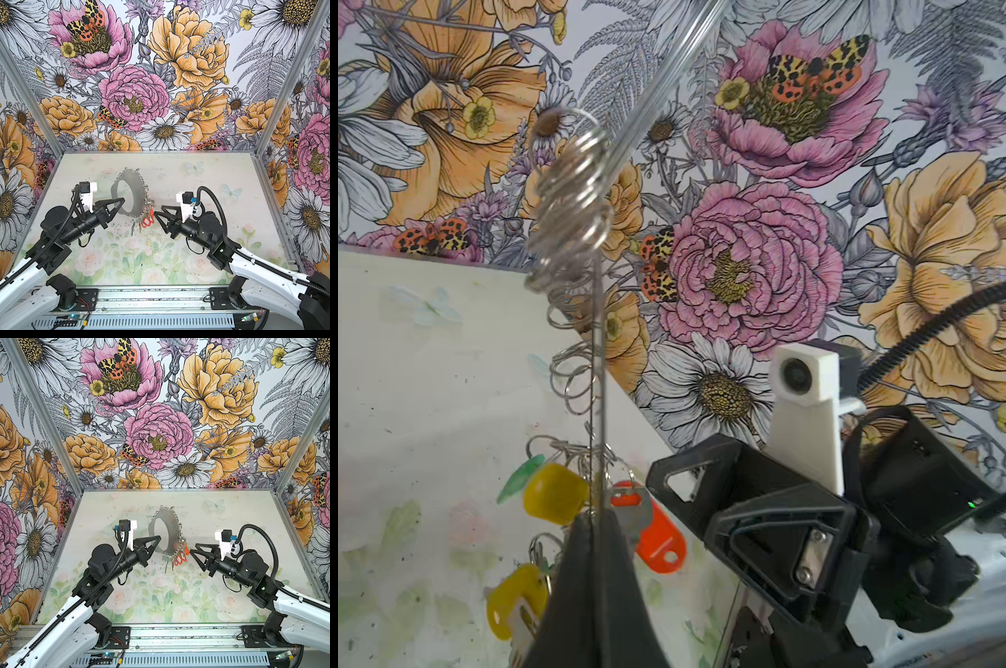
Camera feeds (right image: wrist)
### How far back from the lens is the point at (759, 555) in centimeters? Round it. Format: JSON
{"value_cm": 22}

### What's the depth to the point at (629, 172) in centimeters? Round it. Format: JSON
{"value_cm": 86}

### Please tell me the depth of the point at (921, 119) as seen from the camera. Use centimeters. Round it. Format: JSON
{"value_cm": 68}

### which one closer to camera, the point at (941, 564) or the point at (603, 24)? Format: JSON
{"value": "point at (941, 564)"}

### Who is nearer to the camera, the point at (620, 45) or the point at (374, 314)? Format: JSON
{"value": "point at (374, 314)"}

